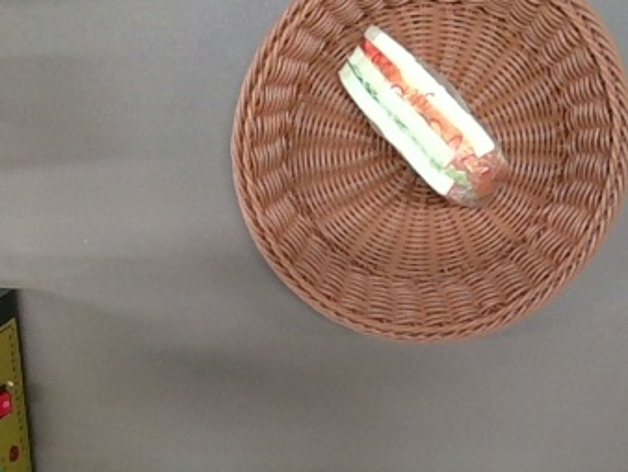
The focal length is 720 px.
Distance (the surface at [485, 383], the surface at [404, 300]): 11.9 centimetres.
the sandwich depth value: 49.1 centimetres.
the surface at [39, 314] camera distance: 63.8 centimetres.
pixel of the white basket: Not in view.
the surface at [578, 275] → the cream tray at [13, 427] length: No cream tray in view.
depth to the round reddish-brown wicker basket at [314, 222]: 59.8 centimetres.
